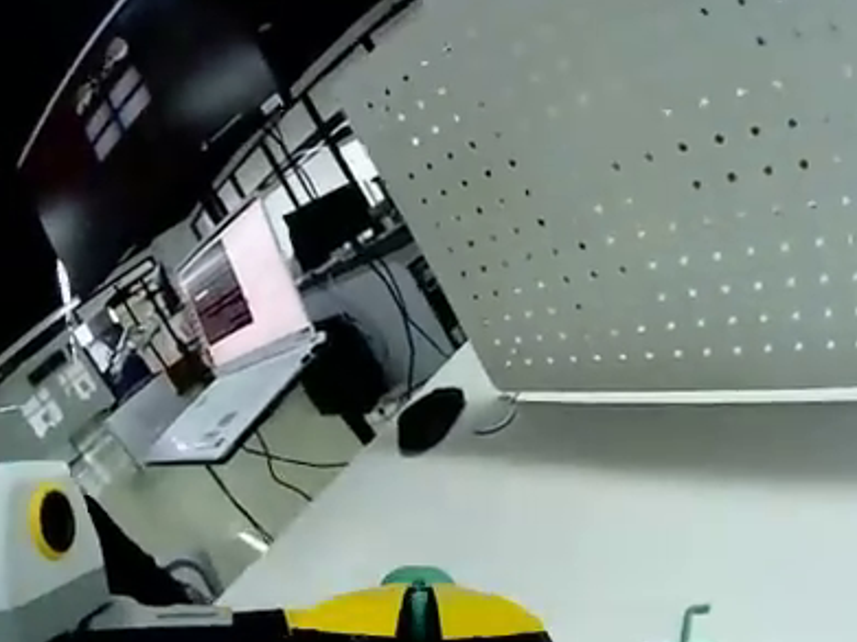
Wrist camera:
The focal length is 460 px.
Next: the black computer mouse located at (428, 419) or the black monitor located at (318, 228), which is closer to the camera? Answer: In the comparison between the black computer mouse located at (428, 419) and the black monitor located at (318, 228), the closer to the camera is the black computer mouse.
